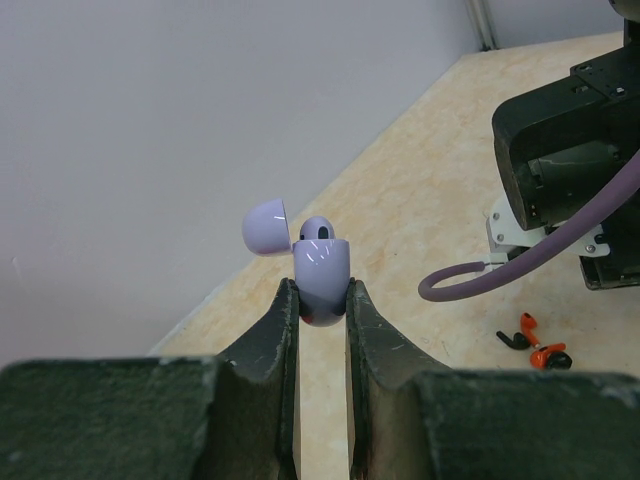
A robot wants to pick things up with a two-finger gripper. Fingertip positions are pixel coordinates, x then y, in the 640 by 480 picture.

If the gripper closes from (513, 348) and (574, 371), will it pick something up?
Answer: No

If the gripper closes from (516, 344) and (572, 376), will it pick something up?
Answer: No

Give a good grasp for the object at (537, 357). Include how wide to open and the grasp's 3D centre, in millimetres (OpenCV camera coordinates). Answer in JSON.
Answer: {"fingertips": [[543, 336], [556, 380]], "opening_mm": 42, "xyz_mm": [191, 100, 329]}

